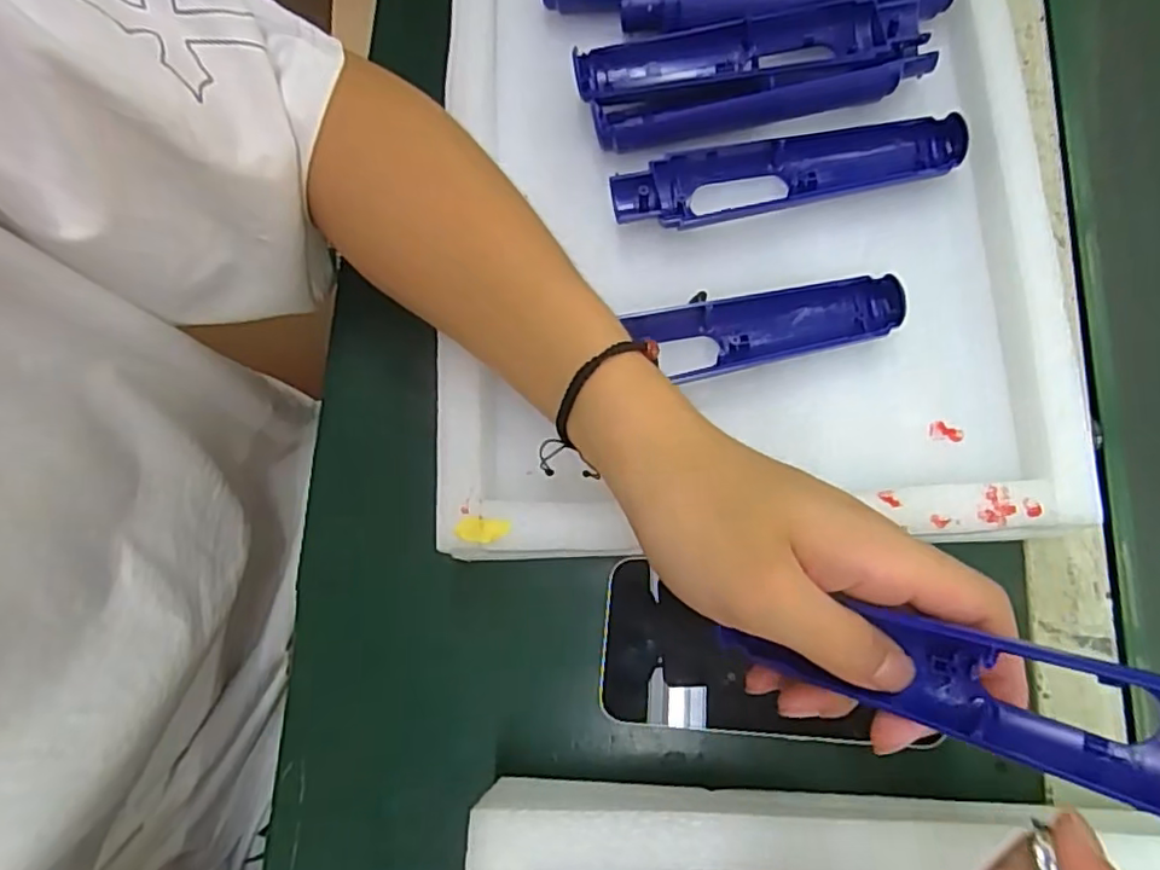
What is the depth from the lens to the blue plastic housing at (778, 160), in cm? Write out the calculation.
Opposite edges: (610, 201), (967, 142)
True size across the view ≈ 18.2 cm
Size in pixels = √((967 − 610)² + (201 − 142)²) = 362 px
Focal length ≈ 710 px
Distance = focal length × true size / size in pixels = 710 × 18.2 / 362 = 35.7 cm
